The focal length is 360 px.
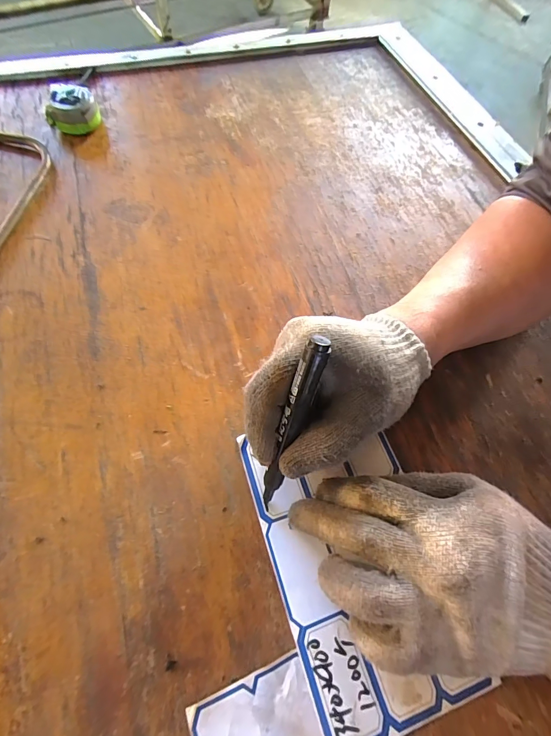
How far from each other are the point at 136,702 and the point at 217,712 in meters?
0.050

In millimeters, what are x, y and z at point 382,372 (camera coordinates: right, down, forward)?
(68, 3, 229)

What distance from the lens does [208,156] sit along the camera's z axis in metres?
0.453

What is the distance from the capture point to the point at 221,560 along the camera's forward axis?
10.01 inches

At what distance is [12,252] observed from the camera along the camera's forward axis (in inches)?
14.38

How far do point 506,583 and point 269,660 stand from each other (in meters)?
0.152

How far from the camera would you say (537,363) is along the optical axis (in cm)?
33.8

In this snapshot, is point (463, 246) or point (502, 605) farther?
point (463, 246)

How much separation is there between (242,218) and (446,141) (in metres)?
0.311

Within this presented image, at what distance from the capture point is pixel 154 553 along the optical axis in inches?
10.00

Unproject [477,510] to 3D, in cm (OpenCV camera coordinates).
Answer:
(12.6, 8.9, 22.4)

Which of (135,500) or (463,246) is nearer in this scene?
(135,500)

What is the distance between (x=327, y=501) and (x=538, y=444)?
196 millimetres

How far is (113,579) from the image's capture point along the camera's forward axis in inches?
9.69

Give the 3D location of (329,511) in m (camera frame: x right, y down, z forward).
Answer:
(0.036, 0.097, 0.243)

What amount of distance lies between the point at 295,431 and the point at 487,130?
520mm

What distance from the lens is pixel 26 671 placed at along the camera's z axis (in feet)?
0.718

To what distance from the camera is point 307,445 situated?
0.224m

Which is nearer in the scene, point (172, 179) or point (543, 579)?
point (543, 579)

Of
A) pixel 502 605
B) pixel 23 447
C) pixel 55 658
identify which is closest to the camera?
pixel 502 605

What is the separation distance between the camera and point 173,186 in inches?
16.64

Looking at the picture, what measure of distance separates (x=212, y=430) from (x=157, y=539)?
8.8 centimetres

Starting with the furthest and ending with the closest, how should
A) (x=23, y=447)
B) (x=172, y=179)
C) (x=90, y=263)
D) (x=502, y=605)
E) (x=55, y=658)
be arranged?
(x=172, y=179) > (x=90, y=263) > (x=23, y=447) > (x=55, y=658) > (x=502, y=605)
